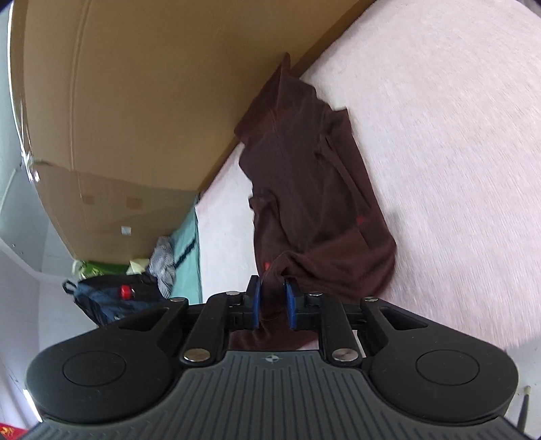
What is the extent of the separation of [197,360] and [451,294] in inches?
7.57

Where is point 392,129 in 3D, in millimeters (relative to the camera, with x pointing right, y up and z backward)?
(120, 97, -226)

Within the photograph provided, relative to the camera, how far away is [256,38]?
275 millimetres

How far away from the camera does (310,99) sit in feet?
1.017

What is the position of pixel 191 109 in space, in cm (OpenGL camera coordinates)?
(-14.0, 19.0, -37.4)

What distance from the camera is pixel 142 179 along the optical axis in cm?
52.1

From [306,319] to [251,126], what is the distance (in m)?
0.390

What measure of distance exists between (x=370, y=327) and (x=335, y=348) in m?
0.021

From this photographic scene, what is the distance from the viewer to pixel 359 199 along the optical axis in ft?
0.774

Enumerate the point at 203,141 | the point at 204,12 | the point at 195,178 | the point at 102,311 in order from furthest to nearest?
1. the point at 102,311
2. the point at 195,178
3. the point at 203,141
4. the point at 204,12

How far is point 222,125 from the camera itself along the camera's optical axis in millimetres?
432

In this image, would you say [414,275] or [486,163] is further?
[414,275]

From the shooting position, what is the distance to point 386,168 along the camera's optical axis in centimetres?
23.0

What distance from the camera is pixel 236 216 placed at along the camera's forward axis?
48.7cm

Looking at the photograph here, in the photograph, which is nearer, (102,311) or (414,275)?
(414,275)

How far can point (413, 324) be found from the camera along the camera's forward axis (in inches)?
2.77

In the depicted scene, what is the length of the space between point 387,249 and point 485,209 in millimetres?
93

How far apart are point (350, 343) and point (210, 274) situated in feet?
1.745

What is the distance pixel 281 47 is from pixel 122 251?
106.3 centimetres

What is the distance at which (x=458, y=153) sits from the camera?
0.167 m

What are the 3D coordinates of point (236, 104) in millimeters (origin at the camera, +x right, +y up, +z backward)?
(-66, 202, -393)

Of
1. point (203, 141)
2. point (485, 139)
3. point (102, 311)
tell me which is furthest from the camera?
point (102, 311)

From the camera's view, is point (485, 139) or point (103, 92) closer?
point (485, 139)
